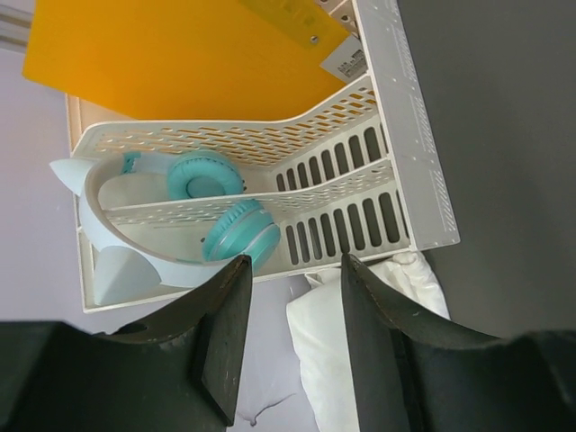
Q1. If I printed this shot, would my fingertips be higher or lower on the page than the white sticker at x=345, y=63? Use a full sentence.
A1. The fingertips are lower in the shot.

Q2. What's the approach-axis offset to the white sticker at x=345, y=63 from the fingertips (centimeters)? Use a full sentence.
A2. In the pointing direction, the distance still to close between the jaws and the white sticker at x=345, y=63 is 25.5 cm.

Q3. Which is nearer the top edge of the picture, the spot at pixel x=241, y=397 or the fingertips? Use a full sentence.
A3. The fingertips are closer to the top edge than the spot at pixel x=241, y=397.

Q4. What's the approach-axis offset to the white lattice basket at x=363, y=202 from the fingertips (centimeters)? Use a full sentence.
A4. In the pointing direction, the distance still to close between the jaws and the white lattice basket at x=363, y=202 is 20.6 cm.

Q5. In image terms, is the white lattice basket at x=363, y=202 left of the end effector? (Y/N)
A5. N

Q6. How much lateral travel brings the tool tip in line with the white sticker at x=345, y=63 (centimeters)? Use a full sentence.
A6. The left/right displacement of the white sticker at x=345, y=63 relative to the tool tip is 4.8 cm right.

